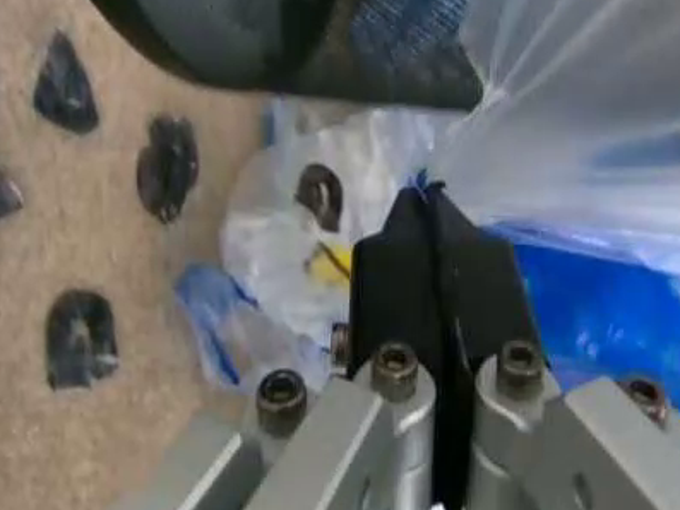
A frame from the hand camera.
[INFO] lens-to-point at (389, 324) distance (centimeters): 10.3
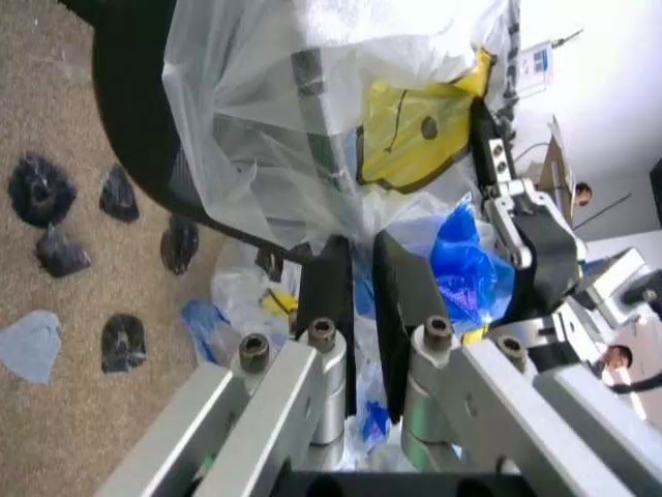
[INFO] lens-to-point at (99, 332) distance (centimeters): 40.3
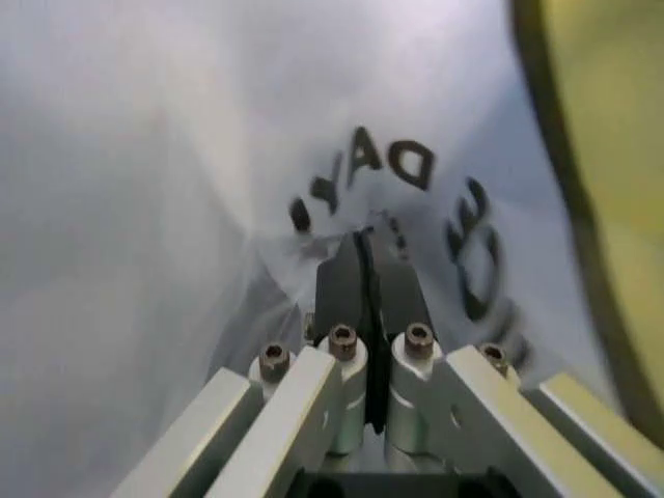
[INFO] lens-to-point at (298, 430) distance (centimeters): 6.2
